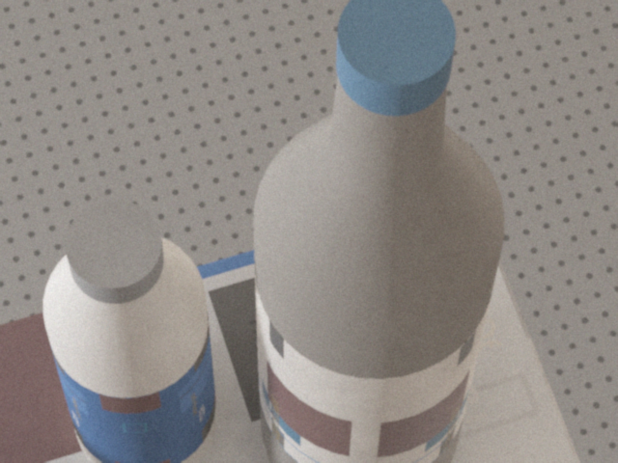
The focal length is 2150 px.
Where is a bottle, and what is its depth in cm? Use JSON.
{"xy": [375, 255], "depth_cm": 61.0}
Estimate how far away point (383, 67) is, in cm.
53.8
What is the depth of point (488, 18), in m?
1.951
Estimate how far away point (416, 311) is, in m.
0.627
